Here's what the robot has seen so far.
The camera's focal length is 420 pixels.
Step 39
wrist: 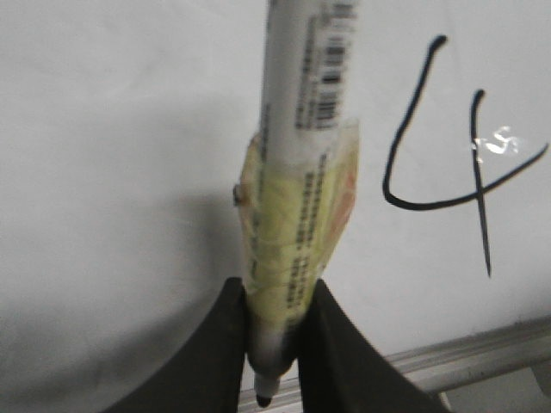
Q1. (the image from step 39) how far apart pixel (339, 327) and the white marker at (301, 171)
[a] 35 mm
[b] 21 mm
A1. [a]

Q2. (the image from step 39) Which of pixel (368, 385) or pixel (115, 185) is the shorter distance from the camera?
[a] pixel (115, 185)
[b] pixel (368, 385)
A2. [b]

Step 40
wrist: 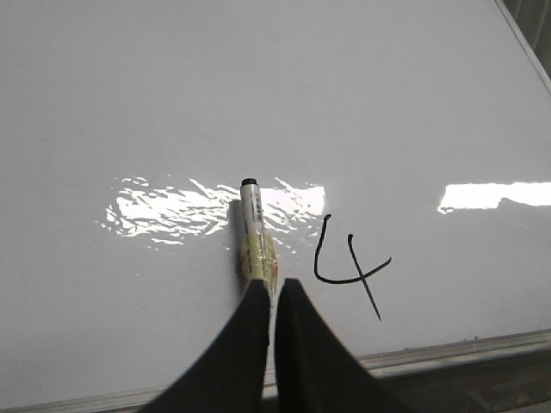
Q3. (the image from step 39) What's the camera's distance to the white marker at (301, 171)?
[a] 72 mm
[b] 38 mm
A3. [a]

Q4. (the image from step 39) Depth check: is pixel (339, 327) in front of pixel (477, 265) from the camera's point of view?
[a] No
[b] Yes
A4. [b]

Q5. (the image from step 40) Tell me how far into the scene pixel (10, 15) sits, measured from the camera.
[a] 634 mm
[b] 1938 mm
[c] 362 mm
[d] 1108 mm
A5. [c]

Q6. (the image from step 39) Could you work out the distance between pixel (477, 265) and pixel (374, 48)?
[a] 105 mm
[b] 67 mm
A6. [a]

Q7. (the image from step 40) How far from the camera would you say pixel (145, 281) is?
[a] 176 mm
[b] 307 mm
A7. [b]

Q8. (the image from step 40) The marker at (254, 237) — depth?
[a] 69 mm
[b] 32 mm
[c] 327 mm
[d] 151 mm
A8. [c]

